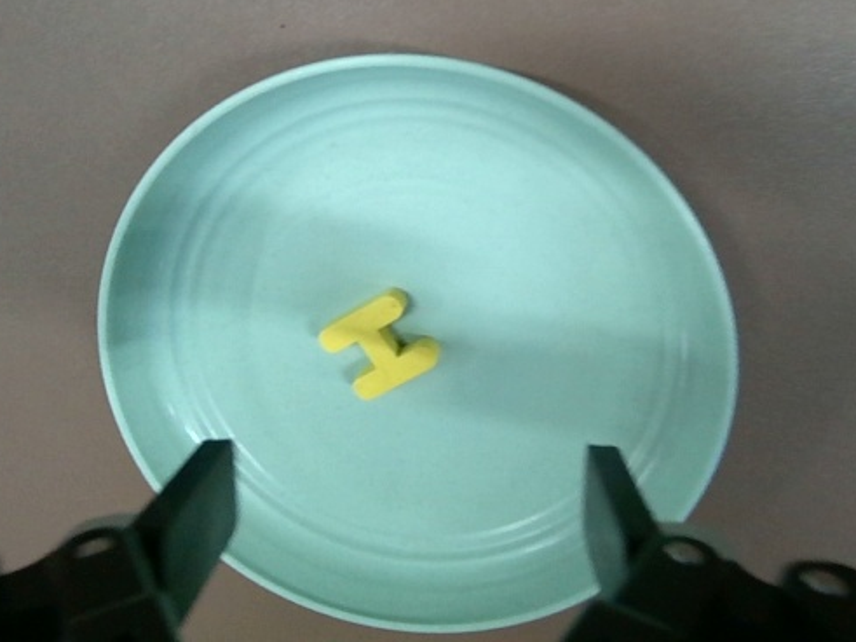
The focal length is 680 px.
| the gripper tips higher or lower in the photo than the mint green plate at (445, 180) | Lower. |
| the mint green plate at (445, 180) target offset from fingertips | Right 0.8 cm, up 7.3 cm and forward 5.4 cm. |
